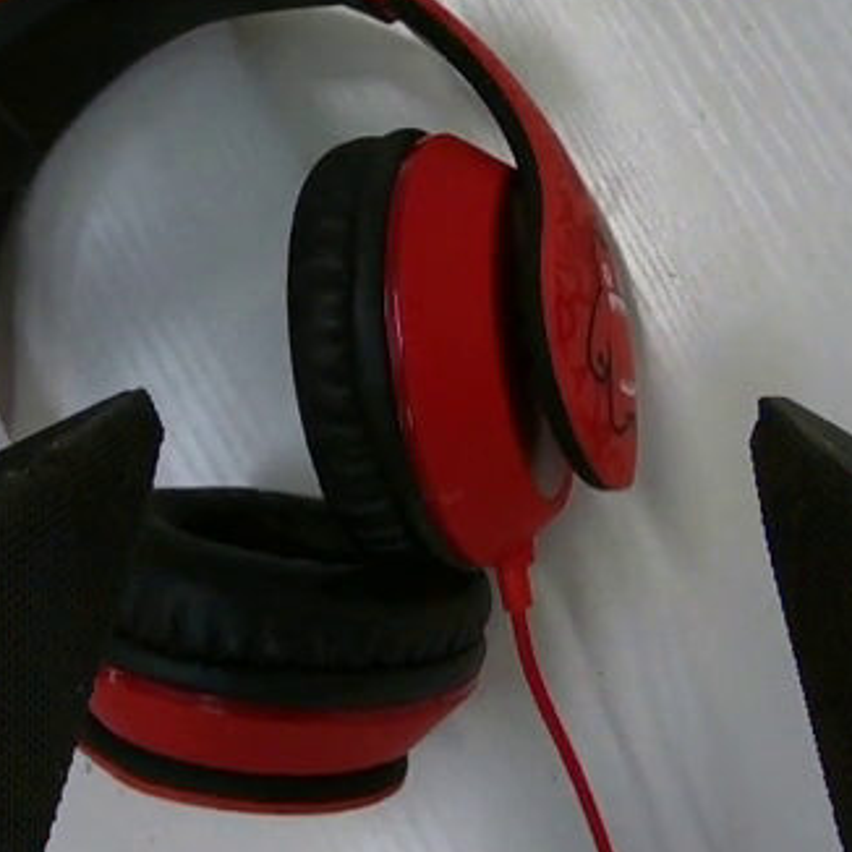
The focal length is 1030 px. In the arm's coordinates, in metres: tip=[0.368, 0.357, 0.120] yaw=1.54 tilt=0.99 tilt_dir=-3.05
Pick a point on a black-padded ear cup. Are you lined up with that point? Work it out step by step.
Black-padded ear cup: at (338, 241)
Going straight down, the gripper lands at: (489, 416)
Error right in the image ≈ -0.024 m
Error up in the image ≈ 0.029 m
Image right, in the arm's axes = (cos(yaw), sin(yaw)) = (cos(1.54), sin(1.54)) = (0.031, 1.000)
Image up, in the arm's axes = (-sin(yaw), cos(yaw)) = (-1.000, 0.031)
Move = error right × image right + error up × image up = -0.024 × (0.031, 1.000) + 0.029 × (-1.000, 0.031) = (-0.030, -0.023) m
New position = tip + move = (0.368, 0.357) + (-0.030, -0.023) = (0.338, 0.334) m
Length of the move = √((-0.030)² + (-0.023)²) = 0.038 m
Lined up (within 0.02 m)? 0.038 ≥ 0.02, so no
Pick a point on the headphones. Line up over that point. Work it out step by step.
Headphones: at (296, 636)
Going straight down, the gripper lands at: (489, 416)
Error right in the image ≈ -0.031 m
Error up in the image ≈ -0.037 m
Image right, in the arm's axes = (cos(yaw), sin(yaw)) = (cos(1.54), sin(1.54)) = (0.031, 1.000)
Image up, in the arm's axes = (-sin(yaw), cos(yaw)) = (-1.000, 0.031)
Move = error right × image right + error up × image up = -0.031 × (0.031, 1.000) + (-0.037) × (-1.000, 0.031) = (0.036, -0.032) m
New position = tip + move = (0.368, 0.357) + (0.036, -0.032) = (0.404, 0.325) m
Length of the move = √(0.036² + (-0.032)²) = 0.048 m
Lined up before moving (within 0.02 m)? 0.048 ≥ 0.02, so no
